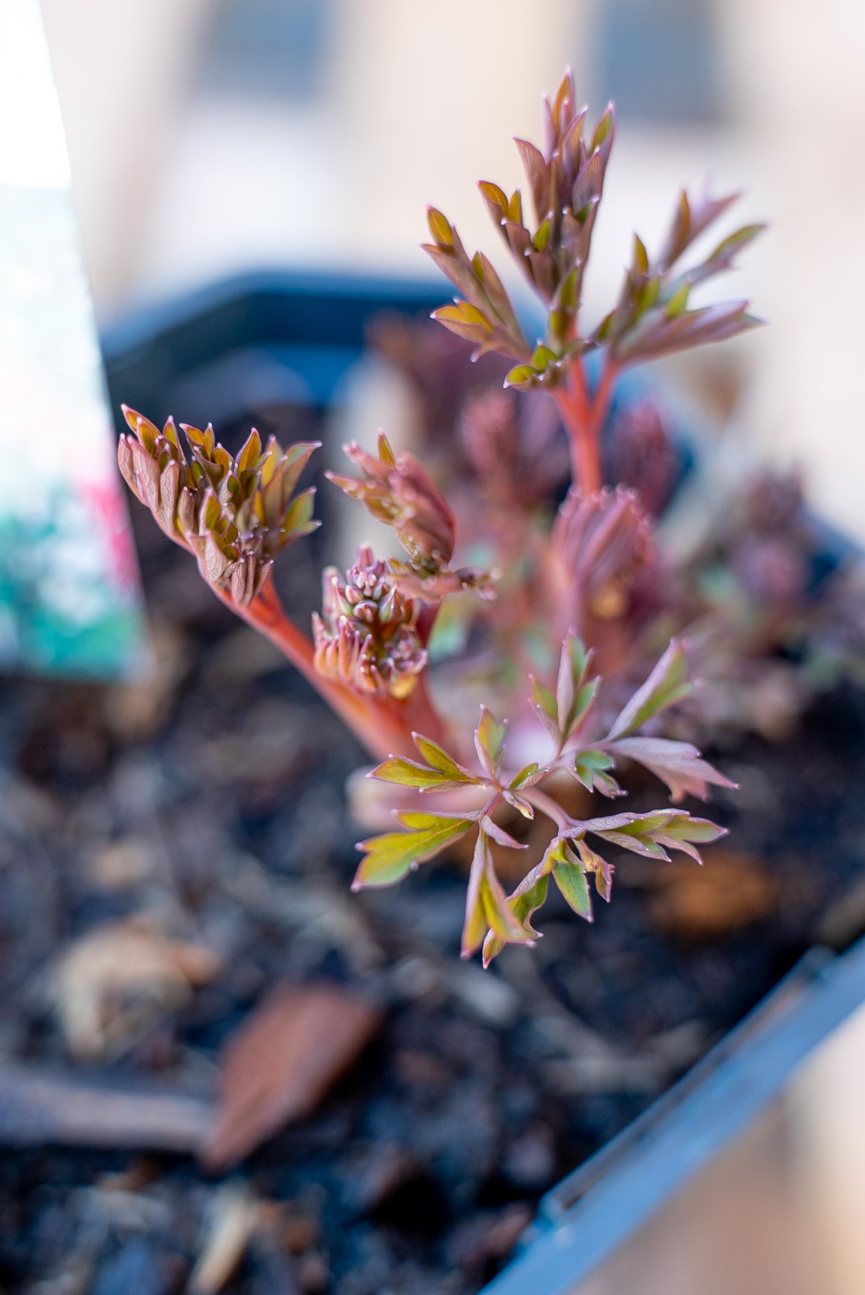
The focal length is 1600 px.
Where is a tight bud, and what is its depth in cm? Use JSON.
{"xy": [368, 629], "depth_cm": 18.4}
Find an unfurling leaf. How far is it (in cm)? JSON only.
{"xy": [655, 832], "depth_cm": 17.9}
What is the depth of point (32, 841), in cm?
27.6
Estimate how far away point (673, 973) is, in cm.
25.6
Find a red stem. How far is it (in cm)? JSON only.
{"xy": [340, 699], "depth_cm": 20.4}
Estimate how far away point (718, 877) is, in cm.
26.1
